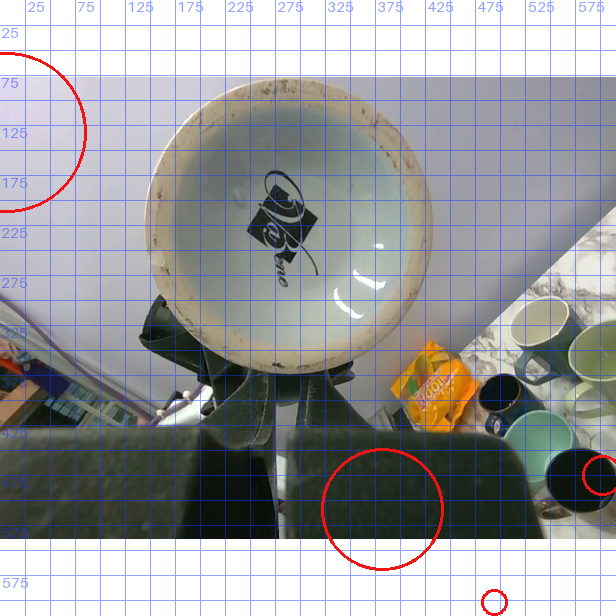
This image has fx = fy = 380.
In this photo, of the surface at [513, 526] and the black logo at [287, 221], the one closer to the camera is the surface at [513, 526].
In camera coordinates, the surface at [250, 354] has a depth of 10.4 centimeters.
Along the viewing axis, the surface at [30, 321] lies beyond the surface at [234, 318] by 60.0 centimeters.
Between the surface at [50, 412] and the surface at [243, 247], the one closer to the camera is the surface at [243, 247].
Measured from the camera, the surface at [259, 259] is 11.4 centimeters away.
